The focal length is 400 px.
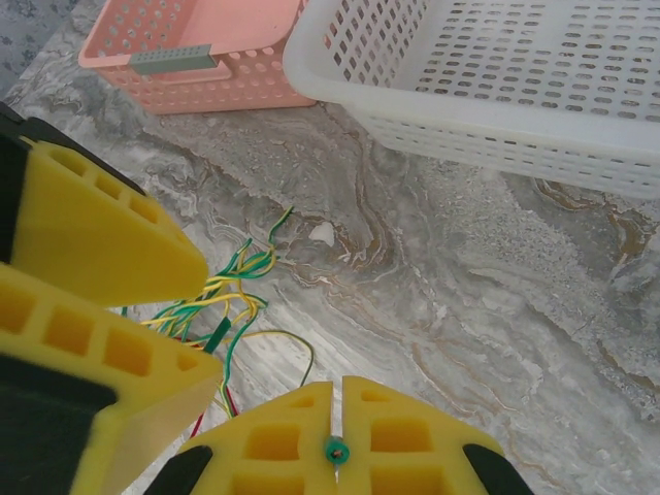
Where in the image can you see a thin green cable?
[335, 451]

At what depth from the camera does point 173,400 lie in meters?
0.079

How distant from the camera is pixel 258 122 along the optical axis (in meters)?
0.373

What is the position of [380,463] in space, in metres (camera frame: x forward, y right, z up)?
(0.060, 0.007, -0.032)

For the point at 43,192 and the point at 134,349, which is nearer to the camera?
the point at 134,349

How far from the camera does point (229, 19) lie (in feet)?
1.455

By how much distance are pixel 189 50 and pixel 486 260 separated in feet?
0.879

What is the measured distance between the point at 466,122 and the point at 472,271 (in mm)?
111

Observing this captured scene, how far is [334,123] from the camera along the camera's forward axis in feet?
1.134

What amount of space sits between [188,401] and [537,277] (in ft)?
0.749

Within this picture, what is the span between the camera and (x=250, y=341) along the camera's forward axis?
11.46 inches

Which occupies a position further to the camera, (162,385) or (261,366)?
(261,366)

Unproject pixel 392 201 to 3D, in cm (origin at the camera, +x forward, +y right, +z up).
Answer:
(30.0, 4.5, 3.5)

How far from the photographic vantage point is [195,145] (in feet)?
1.268

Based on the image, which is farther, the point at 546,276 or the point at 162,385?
the point at 546,276

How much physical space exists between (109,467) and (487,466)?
6.2 centimetres

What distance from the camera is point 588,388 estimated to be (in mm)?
220

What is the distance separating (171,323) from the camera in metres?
0.282
